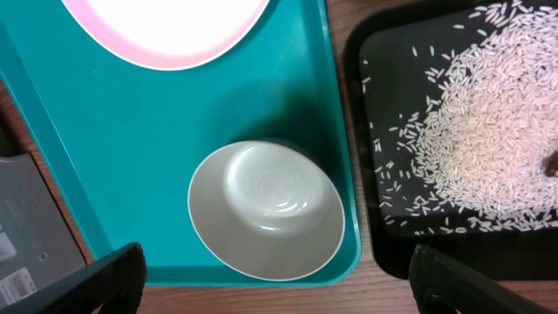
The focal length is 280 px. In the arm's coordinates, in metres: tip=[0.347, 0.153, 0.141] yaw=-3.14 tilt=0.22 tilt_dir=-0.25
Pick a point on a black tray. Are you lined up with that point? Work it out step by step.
Black tray: at (514, 255)
Going straight down, the gripper lands at: (316, 135)
Gap right in the picture ≈ 0.162 m
Gap up in the picture ≈ -0.087 m
Picture right, in the arm's axes = (cos(yaw), sin(yaw)) = (cos(-3.14), sin(-3.14)) = (-1.000, -0.002)
Picture up, in the arm's axes = (-sin(yaw), cos(yaw)) = (0.002, -1.000)
Move = gap right * picture right + gap up * picture up = 0.162 * (-1.000, -0.002) + (-0.087) * (0.002, -1.000) = (-0.162, 0.087) m
New position = tip + move = (0.347, 0.153) + (-0.162, 0.087) = (0.185, 0.240) m
Length of the move = sqrt((-0.162)^2 + 0.087^2) = 0.184 m
Lined up (within 0.02 m)? 0.184 >= 0.02, so no
